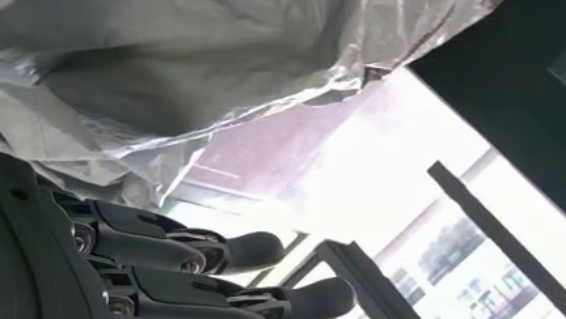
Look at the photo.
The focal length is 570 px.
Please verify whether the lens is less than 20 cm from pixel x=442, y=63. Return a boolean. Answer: False
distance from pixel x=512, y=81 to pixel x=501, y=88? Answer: 0.7 cm.
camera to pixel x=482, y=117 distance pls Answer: 31.3 cm.
